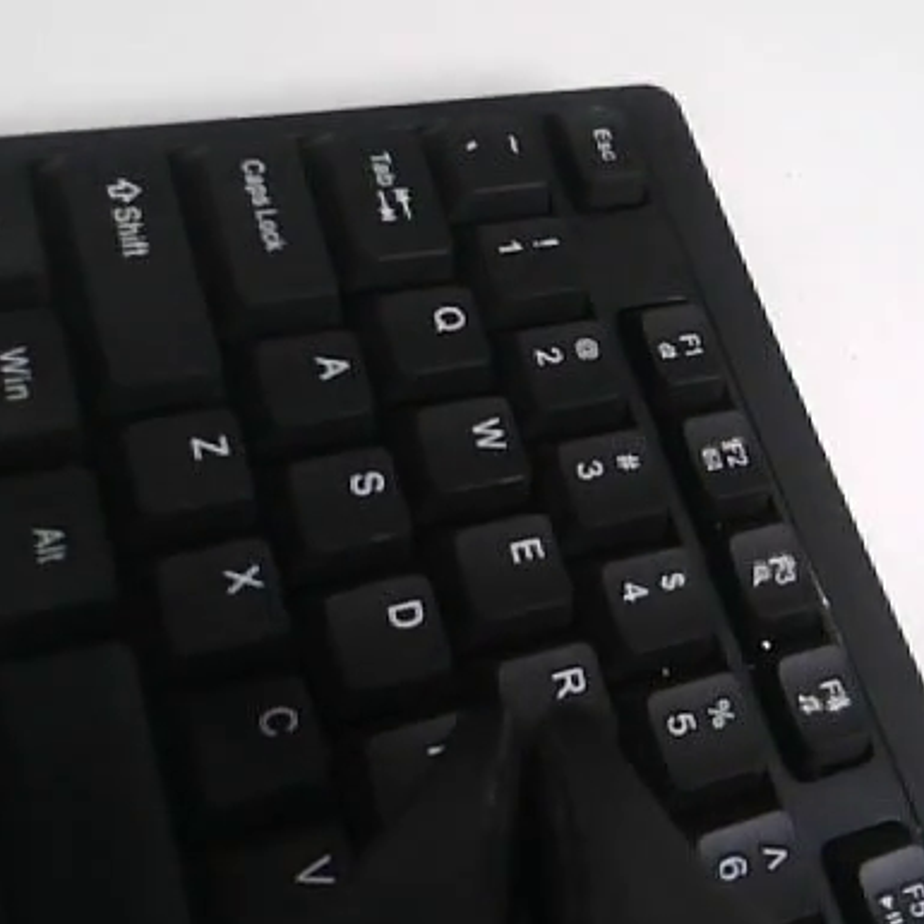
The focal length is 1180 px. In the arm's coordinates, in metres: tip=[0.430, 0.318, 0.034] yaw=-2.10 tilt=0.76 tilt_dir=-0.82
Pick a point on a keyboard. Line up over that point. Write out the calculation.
Keyboard: at (238, 450)
Going straight down, the gripper lands at: (455, 877)
Offset right in the picture ≈ -0.031 m
Offset up in the picture ≈ 0.055 m
Picture right, in the arm's axes = (cos(yaw), sin(yaw)) = (cos(-2.10), sin(-2.10)) = (-0.505, -0.863)
Picture up, in the arm's axes = (-sin(yaw), cos(yaw)) = (0.863, -0.505)
Move = offset right · picture right + offset up · picture up = -0.031 · (-0.505, -0.863) + 0.055 · (0.863, -0.505) = (0.063, -0.001) m
Target = tip + move = (0.430, 0.318) + (0.063, -0.001) = (0.493, 0.317) m
Distance to move = √(0.063² + (-0.001)²) = 0.063 m
Lined up before the move (within 0.02 m)? 0.063 ≥ 0.02, so no
